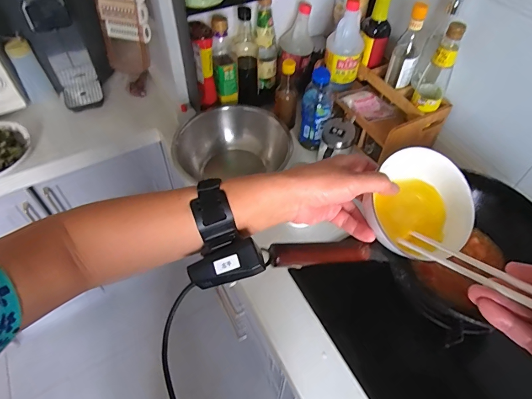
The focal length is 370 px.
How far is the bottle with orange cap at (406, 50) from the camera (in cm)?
80.9
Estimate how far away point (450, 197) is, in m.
0.383
